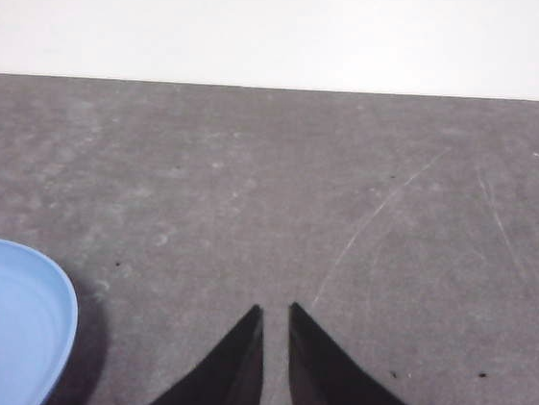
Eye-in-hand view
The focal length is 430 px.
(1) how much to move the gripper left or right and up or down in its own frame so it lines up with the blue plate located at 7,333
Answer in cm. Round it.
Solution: Left: 16 cm, down: 9 cm.
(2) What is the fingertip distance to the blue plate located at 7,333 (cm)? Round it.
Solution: 22 cm.
